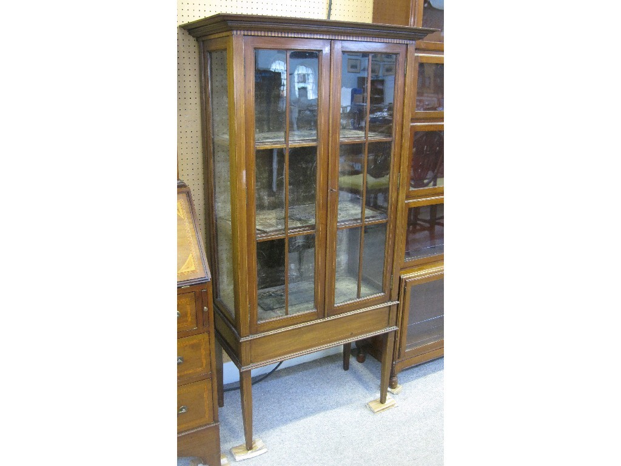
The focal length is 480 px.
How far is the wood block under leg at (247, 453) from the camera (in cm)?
186.3
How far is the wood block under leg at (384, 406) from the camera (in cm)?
215.2
